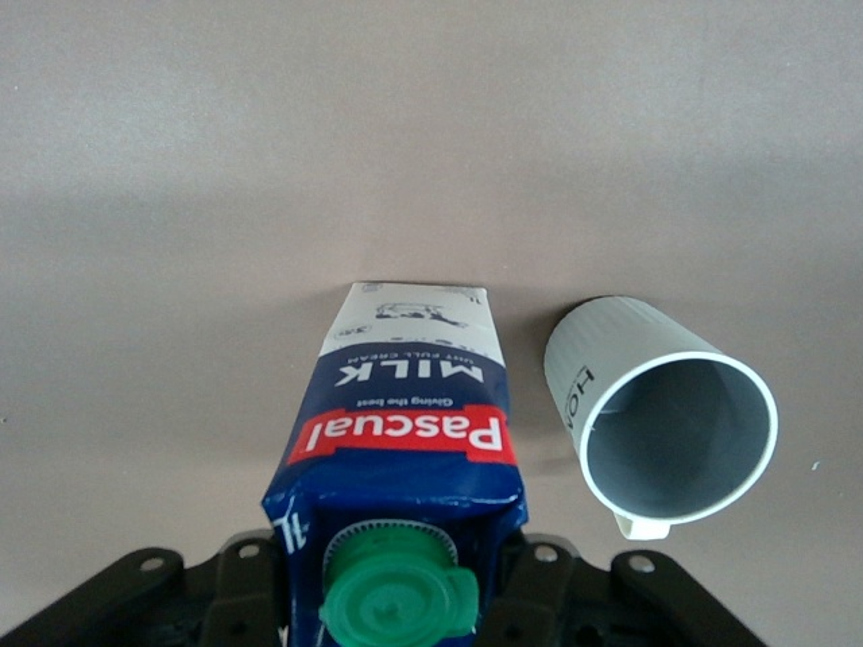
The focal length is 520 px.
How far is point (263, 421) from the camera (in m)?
0.322
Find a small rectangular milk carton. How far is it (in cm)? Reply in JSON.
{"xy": [403, 460], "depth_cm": 12.6}
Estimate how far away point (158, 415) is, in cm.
32.1
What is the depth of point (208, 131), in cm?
26.8
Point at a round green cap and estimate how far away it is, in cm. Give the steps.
Position in the image: (401, 600)
Endpoints: (324, 583), (476, 583)
Size in the image = 476 - 324 = 152 px
True size ≈ 3.4 cm
Depth = focal length * true size / size in the image = 520 * 3.4 / 152 = 11.6 cm
